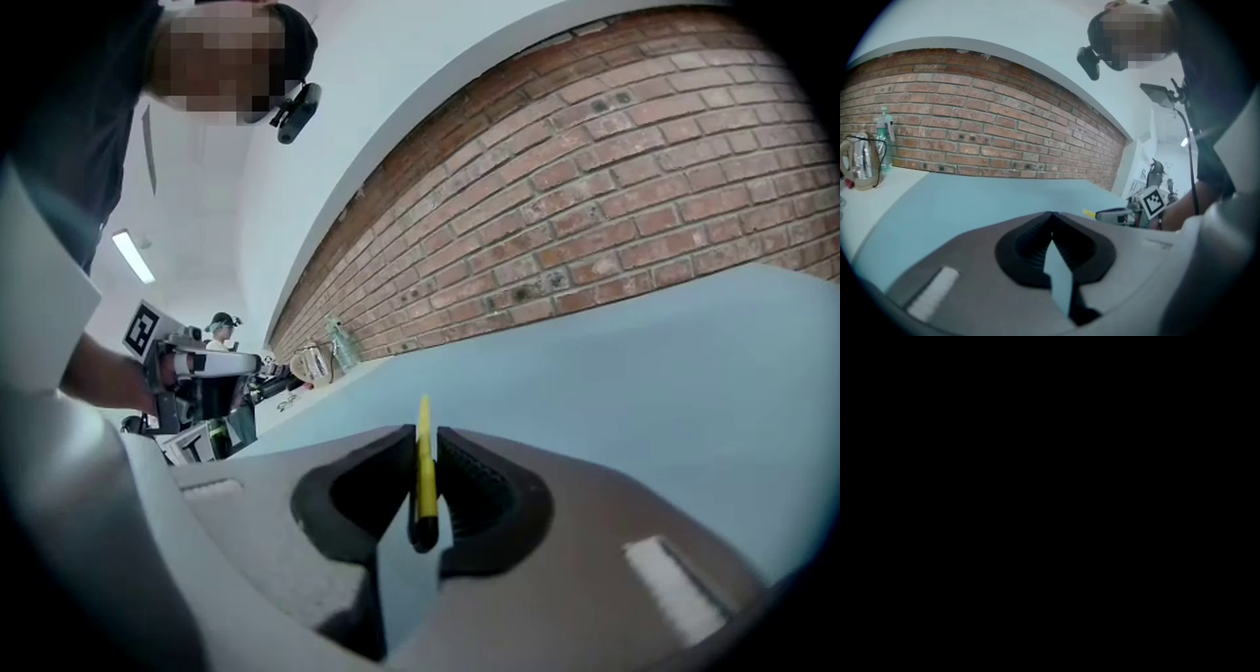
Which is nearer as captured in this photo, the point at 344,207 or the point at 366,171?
the point at 366,171

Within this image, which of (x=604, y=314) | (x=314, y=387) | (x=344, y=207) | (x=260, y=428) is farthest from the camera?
(x=314, y=387)

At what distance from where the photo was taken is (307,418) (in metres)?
0.49

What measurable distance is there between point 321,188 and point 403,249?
401 mm

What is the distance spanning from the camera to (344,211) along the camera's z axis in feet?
2.49

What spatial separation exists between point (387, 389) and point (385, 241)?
52.2cm

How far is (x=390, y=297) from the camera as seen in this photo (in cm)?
76.8

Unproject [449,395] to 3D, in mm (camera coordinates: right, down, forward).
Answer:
(44, 115, 342)

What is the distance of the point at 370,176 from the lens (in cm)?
61.7

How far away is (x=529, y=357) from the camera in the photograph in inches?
13.27

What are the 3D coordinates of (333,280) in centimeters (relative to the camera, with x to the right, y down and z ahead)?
(-47.6, -26.8, 97.7)

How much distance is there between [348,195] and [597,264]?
0.80 metres

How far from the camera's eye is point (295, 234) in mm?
825

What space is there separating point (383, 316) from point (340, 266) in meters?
0.35

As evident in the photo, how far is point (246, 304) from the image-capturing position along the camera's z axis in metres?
2.20

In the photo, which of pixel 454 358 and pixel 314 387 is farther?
pixel 314 387

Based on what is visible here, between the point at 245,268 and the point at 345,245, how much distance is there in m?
1.95

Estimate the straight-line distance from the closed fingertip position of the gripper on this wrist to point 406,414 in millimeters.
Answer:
249

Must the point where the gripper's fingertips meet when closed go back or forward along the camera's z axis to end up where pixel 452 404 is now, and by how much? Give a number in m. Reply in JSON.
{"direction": "forward", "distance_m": 0.204}

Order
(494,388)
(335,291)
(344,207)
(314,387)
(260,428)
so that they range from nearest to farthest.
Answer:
(494,388) < (260,428) < (344,207) < (314,387) < (335,291)

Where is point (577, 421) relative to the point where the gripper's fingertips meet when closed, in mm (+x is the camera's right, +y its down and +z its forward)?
(162, 39, 57)

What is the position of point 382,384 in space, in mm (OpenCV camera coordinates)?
(-119, 153, 547)

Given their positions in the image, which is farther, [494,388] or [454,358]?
[454,358]

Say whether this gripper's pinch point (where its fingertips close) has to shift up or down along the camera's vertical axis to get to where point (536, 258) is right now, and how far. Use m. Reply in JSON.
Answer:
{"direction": "up", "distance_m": 0.229}

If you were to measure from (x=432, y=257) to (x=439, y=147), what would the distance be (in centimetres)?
32.8

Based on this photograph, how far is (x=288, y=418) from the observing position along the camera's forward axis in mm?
535

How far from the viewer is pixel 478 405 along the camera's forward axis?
276 mm
